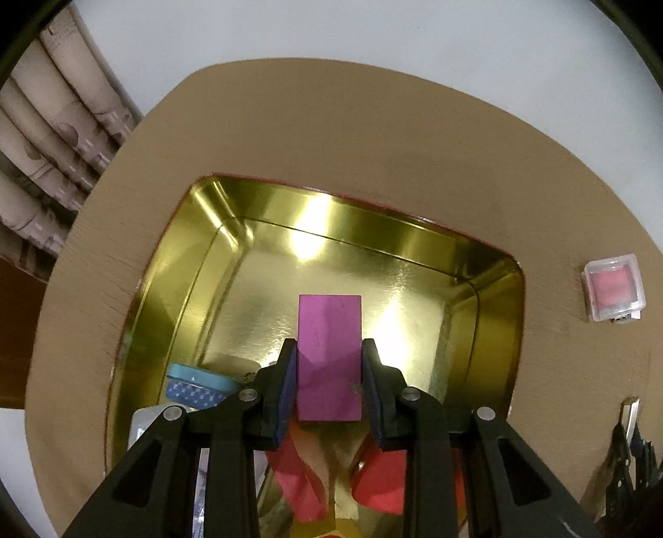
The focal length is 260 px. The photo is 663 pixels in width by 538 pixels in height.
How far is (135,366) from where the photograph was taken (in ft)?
0.348

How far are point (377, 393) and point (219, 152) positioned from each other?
0.720ft

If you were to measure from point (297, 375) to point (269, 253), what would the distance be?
0.084 m

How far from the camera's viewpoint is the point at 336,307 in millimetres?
118

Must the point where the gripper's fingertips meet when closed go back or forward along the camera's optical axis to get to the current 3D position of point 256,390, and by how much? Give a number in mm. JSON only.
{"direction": "back", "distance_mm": 52}

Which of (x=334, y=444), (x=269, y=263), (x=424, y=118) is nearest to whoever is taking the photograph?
(x=334, y=444)

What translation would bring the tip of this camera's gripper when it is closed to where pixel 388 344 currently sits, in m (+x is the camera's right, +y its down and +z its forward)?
(0.035, 0.004, 0.015)

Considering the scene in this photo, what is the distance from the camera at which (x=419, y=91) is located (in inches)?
8.78

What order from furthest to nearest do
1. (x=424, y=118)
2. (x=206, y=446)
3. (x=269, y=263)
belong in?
1. (x=424, y=118)
2. (x=269, y=263)
3. (x=206, y=446)

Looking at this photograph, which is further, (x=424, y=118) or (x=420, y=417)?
(x=424, y=118)

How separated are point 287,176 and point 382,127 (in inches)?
4.06

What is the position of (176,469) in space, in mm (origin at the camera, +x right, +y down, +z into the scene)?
(-40, 49, 42)

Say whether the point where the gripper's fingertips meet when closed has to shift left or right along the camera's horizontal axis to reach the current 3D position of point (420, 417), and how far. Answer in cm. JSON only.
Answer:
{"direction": "right", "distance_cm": 2.7}

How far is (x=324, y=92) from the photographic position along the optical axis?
21.7 centimetres

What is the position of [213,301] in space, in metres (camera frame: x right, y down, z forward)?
(-0.074, 0.014, 0.150)

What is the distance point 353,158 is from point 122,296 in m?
0.216

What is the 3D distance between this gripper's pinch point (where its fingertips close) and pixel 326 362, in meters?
0.021

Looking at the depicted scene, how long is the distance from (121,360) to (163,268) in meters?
0.057

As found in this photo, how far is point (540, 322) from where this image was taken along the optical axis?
149 millimetres

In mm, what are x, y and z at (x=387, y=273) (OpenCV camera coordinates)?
(36, -4, 157)

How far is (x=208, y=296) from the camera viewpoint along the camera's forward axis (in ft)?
0.486

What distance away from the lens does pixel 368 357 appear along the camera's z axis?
100 millimetres

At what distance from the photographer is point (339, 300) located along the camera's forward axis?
119 mm

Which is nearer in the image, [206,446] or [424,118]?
[206,446]

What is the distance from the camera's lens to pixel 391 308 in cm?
15.2

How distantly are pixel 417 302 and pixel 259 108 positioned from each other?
9.30 inches

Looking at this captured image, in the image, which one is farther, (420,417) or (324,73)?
(324,73)
